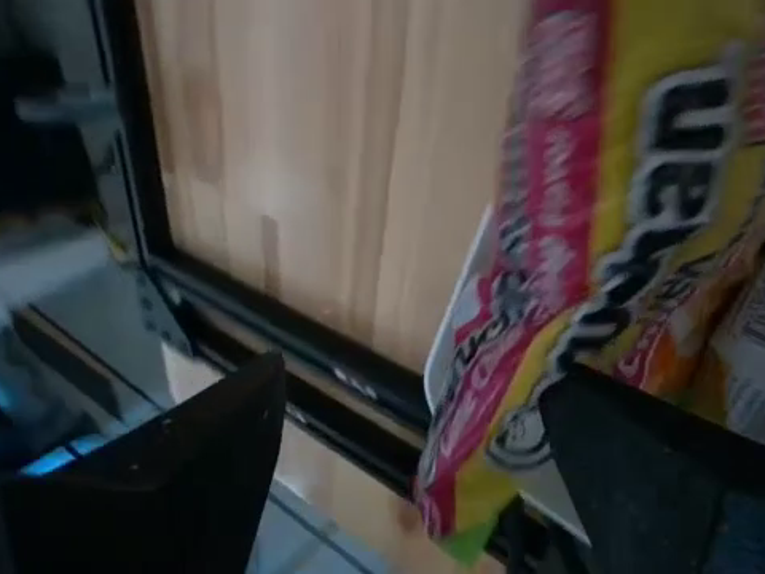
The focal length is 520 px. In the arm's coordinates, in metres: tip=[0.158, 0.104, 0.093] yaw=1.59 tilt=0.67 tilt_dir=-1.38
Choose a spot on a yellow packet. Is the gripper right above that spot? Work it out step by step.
Yellow packet: pixel (501, 463)
Spot straight below the gripper: (444, 362)
Offset right in the picture ≈ 0.018 m
Offset up in the picture ≈ -0.017 m
Picture right, in the arm's axes = (cos(yaw), sin(yaw)) = (cos(1.59), sin(1.59)) = (-0.019, 1.000)
Picture up, in the arm's axes = (-sin(yaw), cos(yaw)) = (-1.000, -0.019)
Move = offset right × picture right + offset up × picture up = 0.018 × (-0.019, 1.000) + (-0.017) × (-1.000, -0.019) = (0.017, 0.018) m
Goal = tip + move = (0.158, 0.104) + (0.017, 0.018) = (0.175, 0.122) m
Length of the move = √(0.017² + 0.018²) = 0.025 m
Lined up (within 0.02 m)? 0.025 ≥ 0.02, so no
